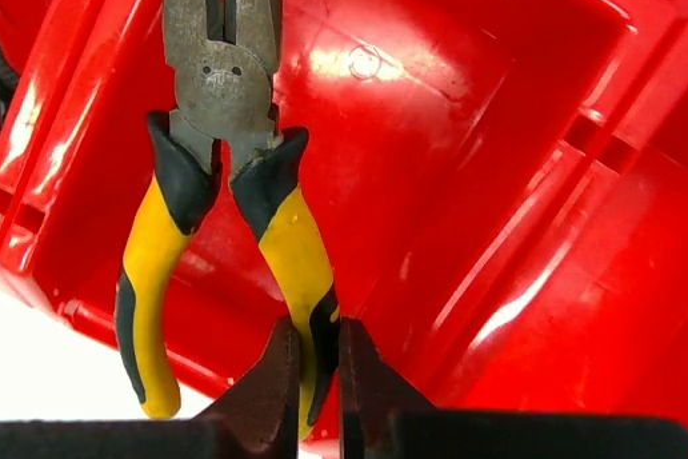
After mirroring the image left-to-right, is the red tray located at column 519, row 100 on the right or left side?

Left

In normalised coordinates running from -1 at the left edge to +1 at the right edge, is the pliers located at column 222, row 35's horizontal coordinate negative or positive?

Negative

